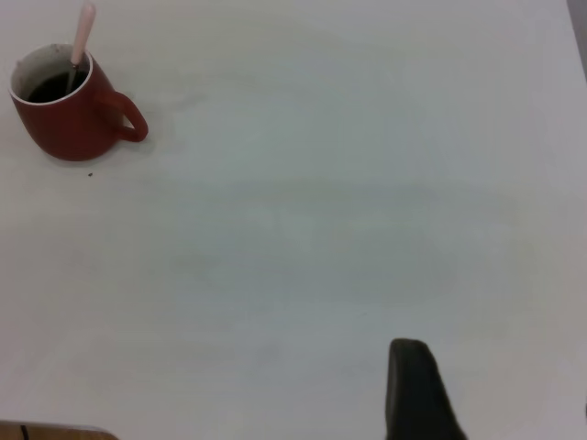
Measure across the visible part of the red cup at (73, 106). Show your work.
True span ≈ 9.7 cm
Endpoints: (34, 141), (106, 78)
Span in the image = √((106 − 34)² + (141 − 78)²) = 96 px
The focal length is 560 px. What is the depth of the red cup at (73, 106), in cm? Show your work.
Distance from the camera = focal length × true span / span in the image = 560 × 9.7 / 96 = 56.6 cm
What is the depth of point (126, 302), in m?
0.502
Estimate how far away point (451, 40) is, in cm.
66.0
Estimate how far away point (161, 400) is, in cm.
46.0
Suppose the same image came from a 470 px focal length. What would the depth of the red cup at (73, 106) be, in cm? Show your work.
Distance from the camera = focal length × true span / span in the image = 470 × 9.7 / 96 = 47.5 cm
